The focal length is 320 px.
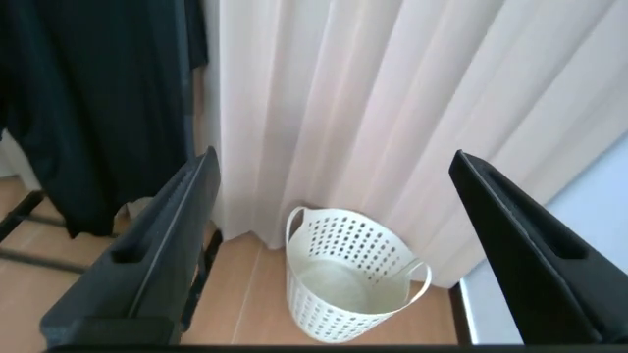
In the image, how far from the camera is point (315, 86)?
30.49 inches

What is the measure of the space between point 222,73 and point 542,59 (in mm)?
700

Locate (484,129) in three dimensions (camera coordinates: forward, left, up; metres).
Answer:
(0.772, -0.418, 0.119)

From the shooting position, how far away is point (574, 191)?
82.1 centimetres

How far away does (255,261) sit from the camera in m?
1.222

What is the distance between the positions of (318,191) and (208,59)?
52.6cm

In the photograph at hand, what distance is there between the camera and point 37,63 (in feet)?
2.064

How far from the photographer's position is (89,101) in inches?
29.42

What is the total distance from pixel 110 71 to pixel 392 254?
3.147ft

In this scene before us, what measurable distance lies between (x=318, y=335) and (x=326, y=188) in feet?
1.567

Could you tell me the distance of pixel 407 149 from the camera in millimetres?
865

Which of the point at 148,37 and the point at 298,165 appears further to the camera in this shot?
the point at 298,165

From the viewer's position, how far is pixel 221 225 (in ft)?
3.924

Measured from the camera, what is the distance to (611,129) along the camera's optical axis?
712 mm

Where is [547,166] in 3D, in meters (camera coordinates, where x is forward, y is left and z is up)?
(0.813, -0.604, 0.032)

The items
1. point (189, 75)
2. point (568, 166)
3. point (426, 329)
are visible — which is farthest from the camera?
point (426, 329)

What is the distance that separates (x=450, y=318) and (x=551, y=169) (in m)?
0.689

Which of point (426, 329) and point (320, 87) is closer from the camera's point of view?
point (320, 87)

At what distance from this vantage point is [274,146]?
96.1cm

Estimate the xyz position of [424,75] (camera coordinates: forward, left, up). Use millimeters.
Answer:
(717, -252, 235)

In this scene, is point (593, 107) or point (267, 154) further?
point (267, 154)

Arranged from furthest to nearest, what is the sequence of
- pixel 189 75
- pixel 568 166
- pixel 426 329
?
pixel 426 329, pixel 568 166, pixel 189 75

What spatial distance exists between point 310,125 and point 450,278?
2.724ft
